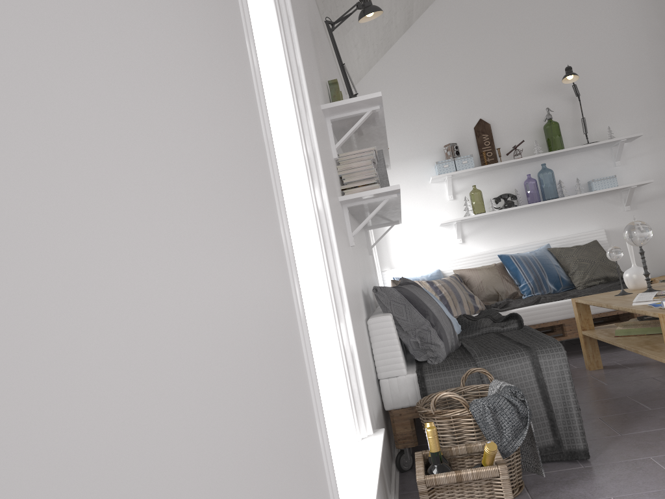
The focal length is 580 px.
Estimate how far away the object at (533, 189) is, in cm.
512.8
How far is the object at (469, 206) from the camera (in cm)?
519.9
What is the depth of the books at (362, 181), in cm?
285.3
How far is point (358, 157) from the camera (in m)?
2.836
